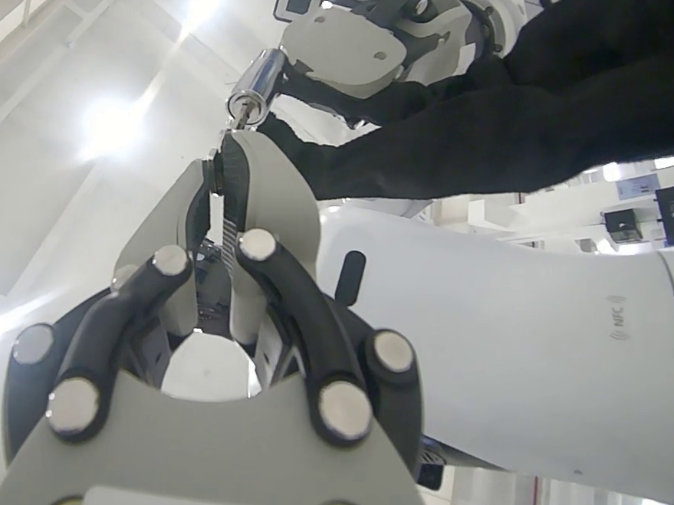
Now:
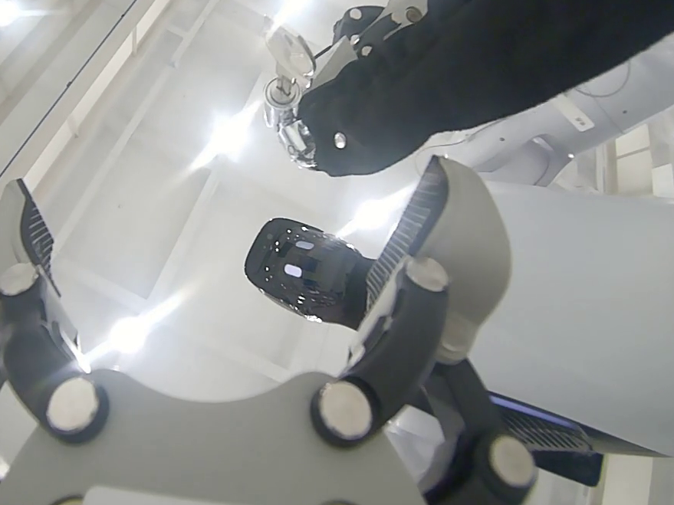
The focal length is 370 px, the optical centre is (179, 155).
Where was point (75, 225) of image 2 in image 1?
out of view
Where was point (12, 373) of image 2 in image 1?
on the gripper
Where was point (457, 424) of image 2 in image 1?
on the gripper
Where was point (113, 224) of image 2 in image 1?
out of view
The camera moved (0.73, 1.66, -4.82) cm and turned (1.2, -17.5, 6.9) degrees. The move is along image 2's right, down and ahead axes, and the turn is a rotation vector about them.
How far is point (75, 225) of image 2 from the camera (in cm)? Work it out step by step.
Match in image 1: out of view, so can't triangulate
Estimated depth ≈ 346.8 cm
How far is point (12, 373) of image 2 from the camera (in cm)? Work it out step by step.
Match in image 1: it moves with the camera, so can't triangulate
Estimated depth ≈ 7.0 cm
